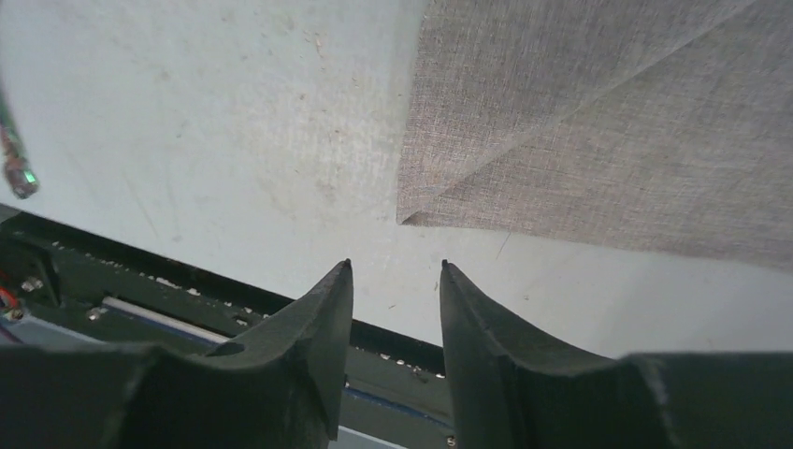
Query: left/right distance from the fingertips to the cloth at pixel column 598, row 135
[meters]
Result: 0.100 to the right
Query: How far ahead of your fingertips is the cloth, counting only the way the gripper faces (meters)?
Result: 0.077
